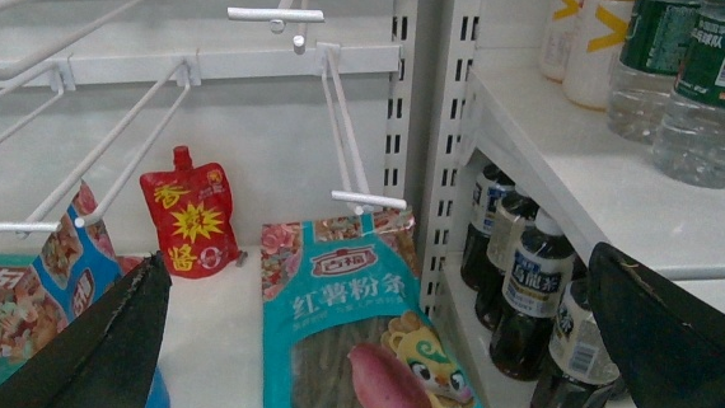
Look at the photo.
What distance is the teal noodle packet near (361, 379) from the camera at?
Measured from the camera, the teal noodle packet near (361, 379) is 0.451 meters away.
